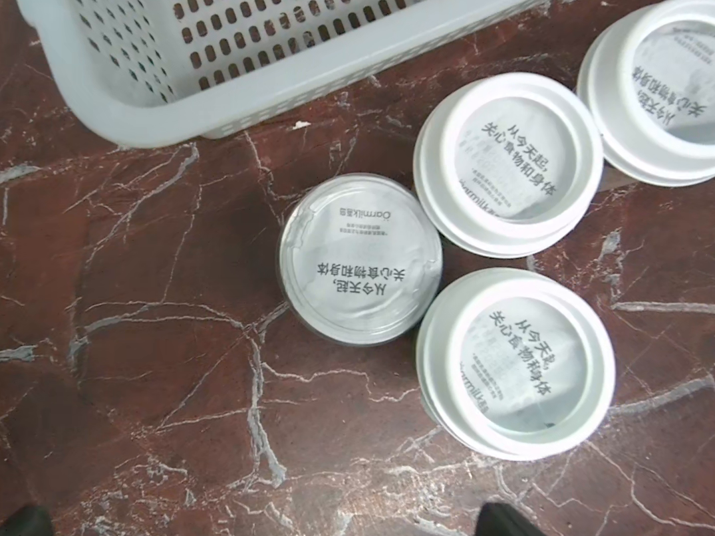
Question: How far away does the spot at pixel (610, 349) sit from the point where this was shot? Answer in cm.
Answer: 19.3 cm

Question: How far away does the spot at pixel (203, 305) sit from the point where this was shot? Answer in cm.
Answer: 24.7 cm

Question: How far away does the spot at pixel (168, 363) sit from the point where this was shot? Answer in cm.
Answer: 24.0 cm

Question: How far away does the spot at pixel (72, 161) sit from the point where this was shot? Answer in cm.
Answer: 24.3 cm

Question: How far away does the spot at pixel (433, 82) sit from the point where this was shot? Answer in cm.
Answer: 28.1 cm

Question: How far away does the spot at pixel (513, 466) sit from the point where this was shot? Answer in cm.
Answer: 26.4 cm

